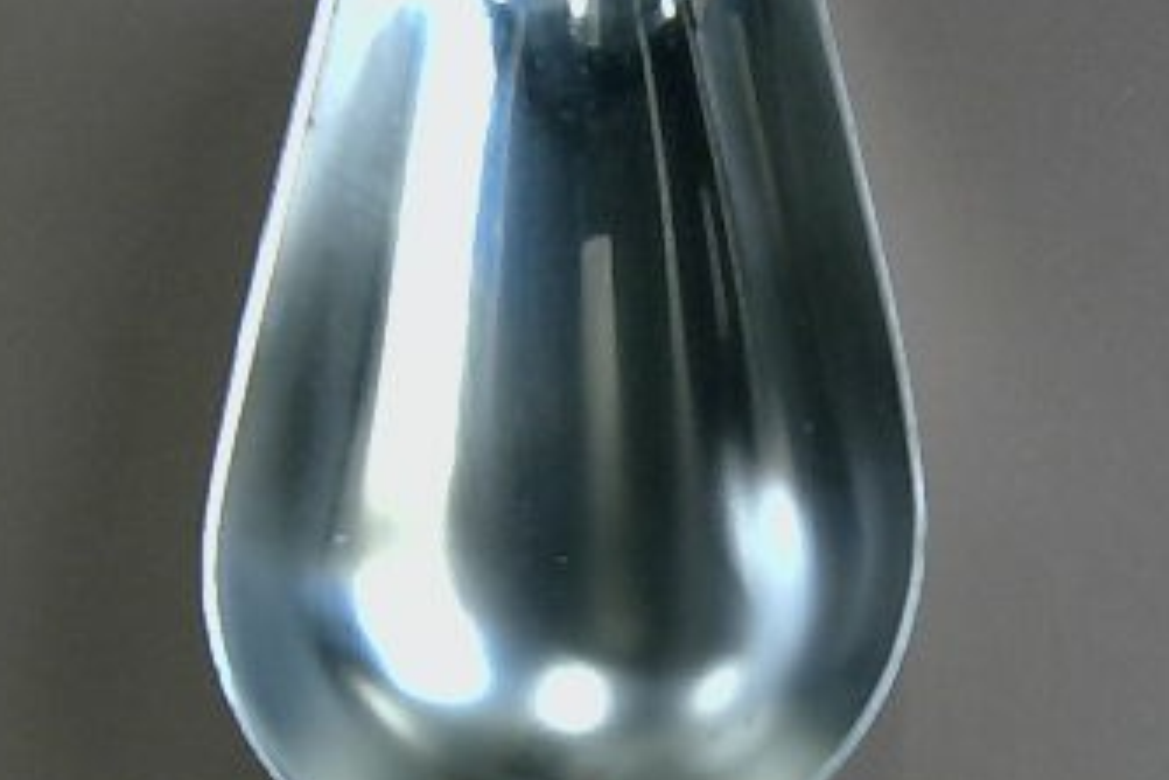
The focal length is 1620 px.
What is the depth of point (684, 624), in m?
0.226
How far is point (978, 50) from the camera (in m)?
0.247
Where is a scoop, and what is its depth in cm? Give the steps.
Pixel: (568, 487)
Edges: (211, 647), (901, 647)
Span in pixels = 901 - 211 = 690 px
Physical span ≈ 9.0 cm
Distance from the camera = focal length · physical span / span in pixels = 1620 · 9.0 / 690 = 21.1 cm
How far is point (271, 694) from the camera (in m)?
0.214
